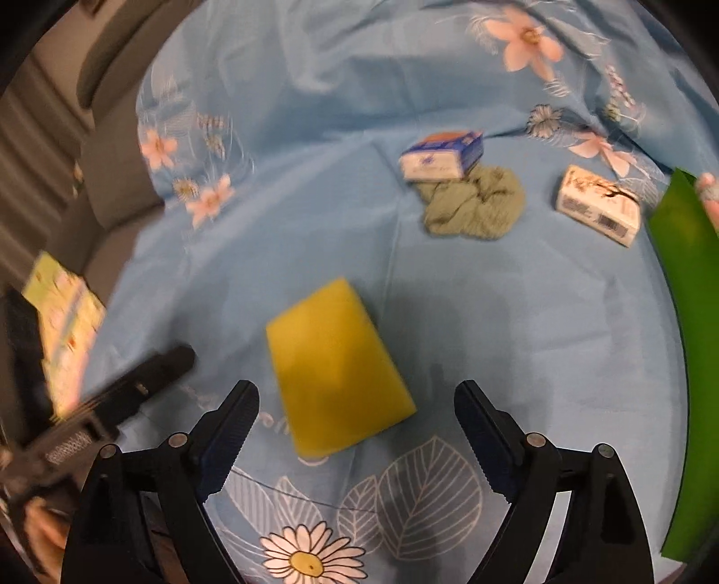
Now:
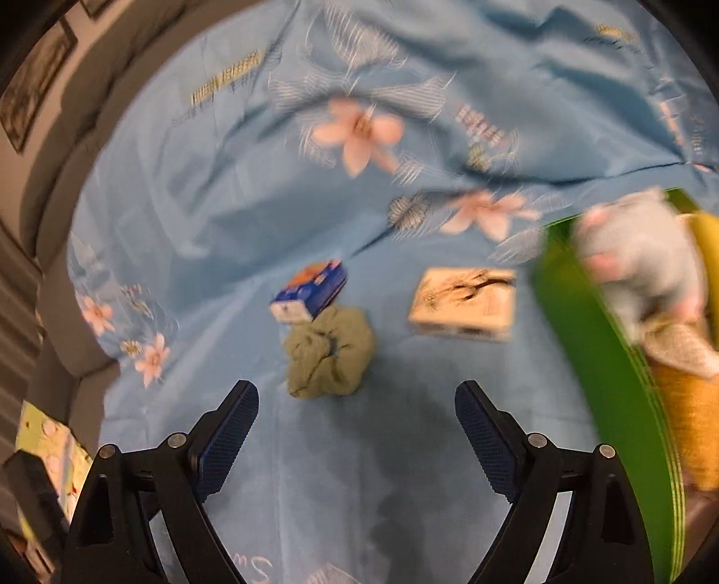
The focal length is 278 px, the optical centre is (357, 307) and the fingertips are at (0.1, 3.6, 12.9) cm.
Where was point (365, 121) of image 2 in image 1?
[534, 33]
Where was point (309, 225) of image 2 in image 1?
[450, 97]
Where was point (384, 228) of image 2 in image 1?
[520, 126]
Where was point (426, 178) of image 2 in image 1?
[571, 100]
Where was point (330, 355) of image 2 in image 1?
[483, 196]
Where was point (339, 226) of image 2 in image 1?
[477, 108]
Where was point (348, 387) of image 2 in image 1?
[499, 228]
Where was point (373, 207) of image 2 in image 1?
[514, 105]
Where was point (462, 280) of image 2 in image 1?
[601, 183]
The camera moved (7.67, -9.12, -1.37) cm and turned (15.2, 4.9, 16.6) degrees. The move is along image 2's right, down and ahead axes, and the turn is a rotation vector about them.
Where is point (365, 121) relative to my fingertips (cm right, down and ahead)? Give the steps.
Match in image 1: (534, 33)
Lens distortion: too large to triangulate
Depth by eye ~ 22.5 cm
Right of the camera ~ 0.7 cm
Down from the camera ~ -18.0 cm
Offset = (right, down, depth) - fingertips = (0.7, -18.0, 22.5) - (0.1, 3.6, 12.9) = (0.6, -21.6, 9.6) cm
Between the fingers? no
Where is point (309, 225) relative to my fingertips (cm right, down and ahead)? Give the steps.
Match in image 1: (450, 97)
Lens distortion: too large to triangulate
Depth by eye ~ 31.2 cm
Right of the camera ~ -5.7 cm
Down from the camera ~ -9.6 cm
Offset = (right, down, depth) - fingertips = (-5.7, -9.6, 31.2) - (0.1, 3.6, 12.9) = (-5.8, -13.2, 18.3) cm
Between the fingers? no
